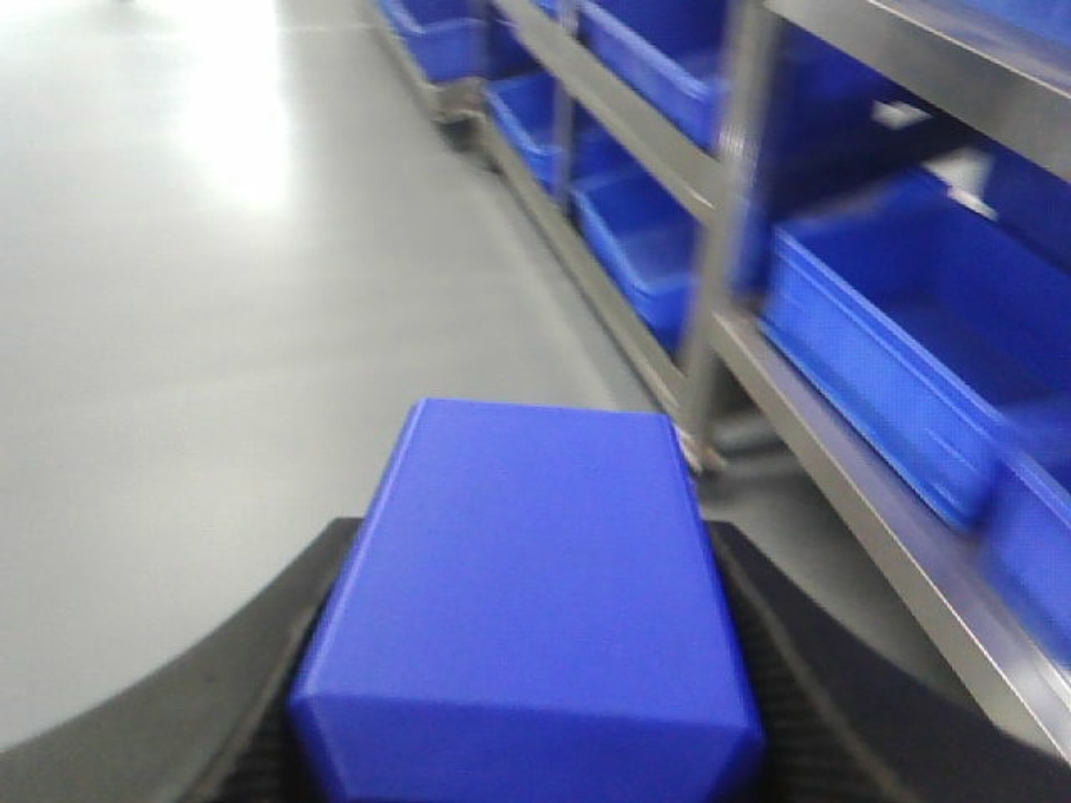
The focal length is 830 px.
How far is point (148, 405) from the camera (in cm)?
164.9
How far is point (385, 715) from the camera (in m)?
0.083
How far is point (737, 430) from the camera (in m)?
1.589
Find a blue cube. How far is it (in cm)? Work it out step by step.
Position in the image: (526, 639)
Endpoints: (330, 601), (725, 601)
Span in the image = 725 - 330 = 395 px
Real span ≈ 4.6 cm
Distance from the camera = focal length * real span / span in the image = 830 * 4.6 / 395 = 9.7 cm
